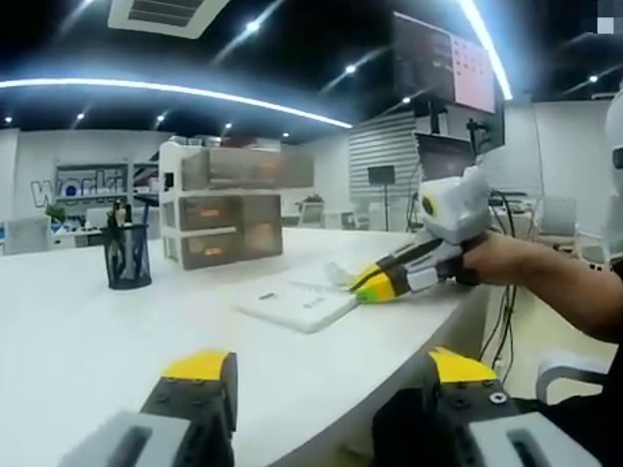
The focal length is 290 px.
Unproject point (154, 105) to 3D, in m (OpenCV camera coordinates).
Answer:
(-2.680, -2.083, 3.886)

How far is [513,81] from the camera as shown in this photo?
3053mm

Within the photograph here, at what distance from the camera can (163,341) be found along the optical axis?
0.720ft

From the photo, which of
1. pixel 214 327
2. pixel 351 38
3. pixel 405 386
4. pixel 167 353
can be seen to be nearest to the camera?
pixel 405 386

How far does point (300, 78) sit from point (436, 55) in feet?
10.801

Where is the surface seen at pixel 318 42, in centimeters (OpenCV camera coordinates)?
(4.4, -222.9, 279.0)

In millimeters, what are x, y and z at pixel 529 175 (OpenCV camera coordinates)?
(3442, -883, 3468)

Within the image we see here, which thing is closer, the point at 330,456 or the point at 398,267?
the point at 330,456

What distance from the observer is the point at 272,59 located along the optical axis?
3113 mm

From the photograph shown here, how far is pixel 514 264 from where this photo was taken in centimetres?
26.5

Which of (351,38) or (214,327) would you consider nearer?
(214,327)

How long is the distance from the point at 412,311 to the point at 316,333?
0.104 metres

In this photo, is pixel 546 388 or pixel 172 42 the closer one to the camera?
pixel 546 388

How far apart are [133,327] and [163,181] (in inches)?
15.37

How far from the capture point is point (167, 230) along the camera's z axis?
53.3 cm

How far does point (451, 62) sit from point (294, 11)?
2.122 metres

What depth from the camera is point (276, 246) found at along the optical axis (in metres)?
0.599

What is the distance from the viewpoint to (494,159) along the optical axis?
382.9 cm

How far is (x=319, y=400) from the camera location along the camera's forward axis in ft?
0.485

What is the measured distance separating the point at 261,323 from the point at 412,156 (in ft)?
16.833

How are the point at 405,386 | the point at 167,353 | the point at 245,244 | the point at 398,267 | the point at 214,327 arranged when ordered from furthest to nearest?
the point at 245,244 > the point at 398,267 > the point at 214,327 > the point at 167,353 > the point at 405,386

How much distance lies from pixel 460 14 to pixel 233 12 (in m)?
2.313

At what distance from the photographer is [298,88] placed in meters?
3.990
